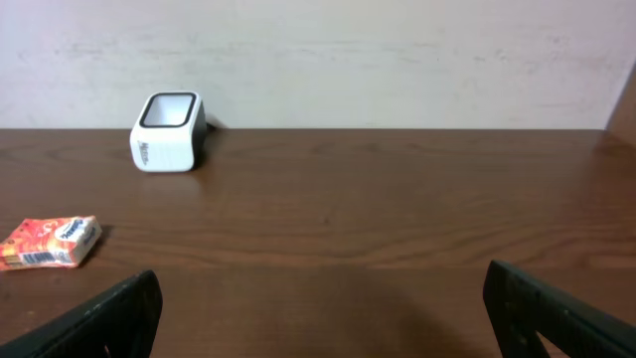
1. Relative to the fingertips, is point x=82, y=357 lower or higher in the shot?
Lower.
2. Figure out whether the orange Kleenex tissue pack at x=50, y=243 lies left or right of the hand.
Left.
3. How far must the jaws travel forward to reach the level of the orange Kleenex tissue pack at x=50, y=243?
About 0.179 m.
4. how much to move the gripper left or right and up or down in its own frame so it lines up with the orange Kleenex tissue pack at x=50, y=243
Left: 0.256 m and down: 0.114 m.
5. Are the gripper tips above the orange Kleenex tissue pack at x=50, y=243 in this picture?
No.
